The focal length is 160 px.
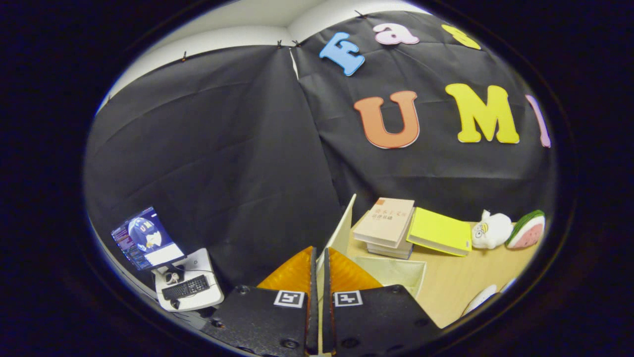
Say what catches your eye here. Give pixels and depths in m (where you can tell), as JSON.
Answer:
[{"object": "open box", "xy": [396, 272], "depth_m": 0.309}, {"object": "white plush toy", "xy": [490, 230]}, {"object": "monitor", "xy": [146, 238]}, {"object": "shoe", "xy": [479, 299]}, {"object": "wooden table", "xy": [455, 282]}, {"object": "watermelon-slice toy", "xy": [527, 229]}]

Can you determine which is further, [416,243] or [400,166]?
[400,166]

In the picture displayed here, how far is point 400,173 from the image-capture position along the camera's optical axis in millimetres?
752

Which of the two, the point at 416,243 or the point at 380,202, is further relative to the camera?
the point at 380,202

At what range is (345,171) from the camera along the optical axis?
1.003 meters

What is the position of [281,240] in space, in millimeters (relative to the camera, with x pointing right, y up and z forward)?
(-243, -404, 877)

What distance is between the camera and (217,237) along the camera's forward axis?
0.681 metres

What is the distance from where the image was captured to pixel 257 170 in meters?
0.800

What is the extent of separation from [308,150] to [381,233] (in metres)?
0.689

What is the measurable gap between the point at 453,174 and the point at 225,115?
3.913ft

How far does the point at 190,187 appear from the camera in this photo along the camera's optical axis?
1.975 feet

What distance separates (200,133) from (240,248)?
74.9 cm

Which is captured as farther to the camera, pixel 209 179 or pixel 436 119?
pixel 209 179

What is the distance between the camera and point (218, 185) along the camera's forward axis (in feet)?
2.262

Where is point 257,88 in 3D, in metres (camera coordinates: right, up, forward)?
(-0.386, 0.642, 0.739)

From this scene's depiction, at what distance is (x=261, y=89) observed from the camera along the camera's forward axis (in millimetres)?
754

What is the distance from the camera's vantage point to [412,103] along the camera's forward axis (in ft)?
1.904

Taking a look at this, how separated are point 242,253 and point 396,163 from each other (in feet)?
3.354
